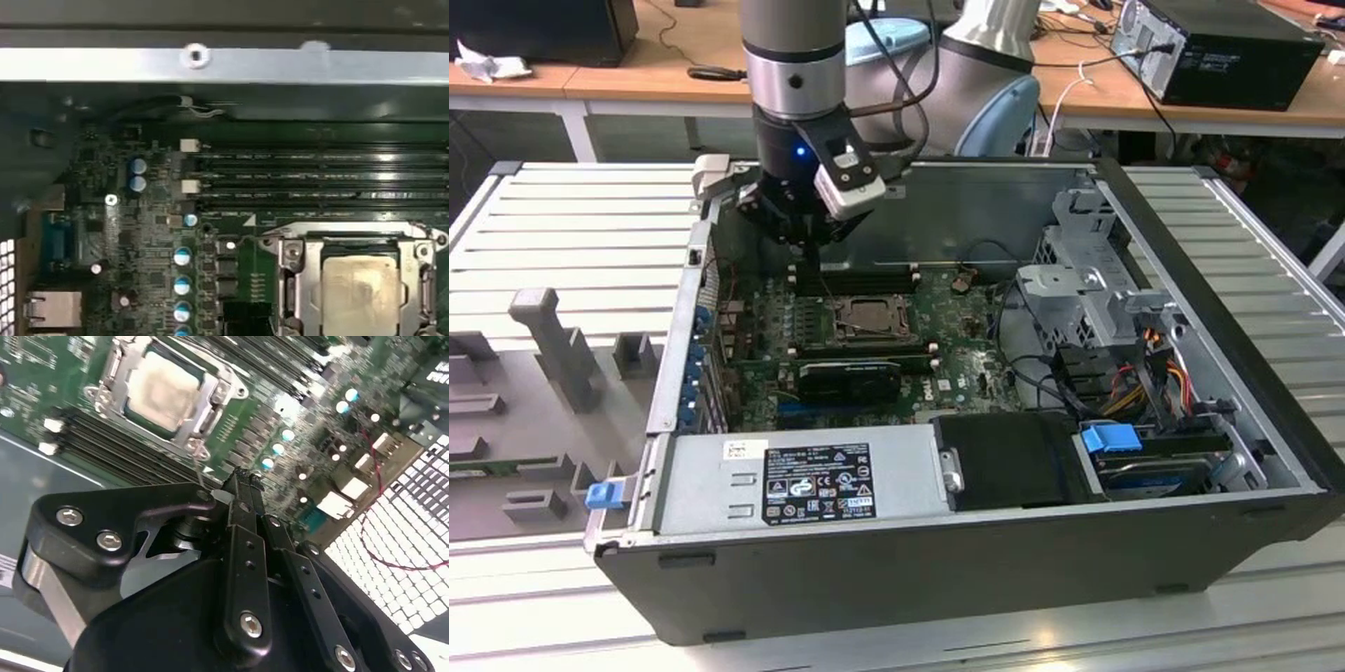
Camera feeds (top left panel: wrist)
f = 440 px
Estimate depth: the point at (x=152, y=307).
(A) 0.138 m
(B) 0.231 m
B

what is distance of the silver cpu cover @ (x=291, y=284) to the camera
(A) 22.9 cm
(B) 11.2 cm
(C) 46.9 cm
A

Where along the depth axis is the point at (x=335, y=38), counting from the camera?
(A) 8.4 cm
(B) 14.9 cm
A

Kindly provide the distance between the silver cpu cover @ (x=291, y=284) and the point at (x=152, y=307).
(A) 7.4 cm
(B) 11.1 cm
A

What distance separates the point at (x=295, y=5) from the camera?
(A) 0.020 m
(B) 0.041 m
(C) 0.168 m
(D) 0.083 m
D

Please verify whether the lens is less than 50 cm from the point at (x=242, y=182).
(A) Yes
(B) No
A

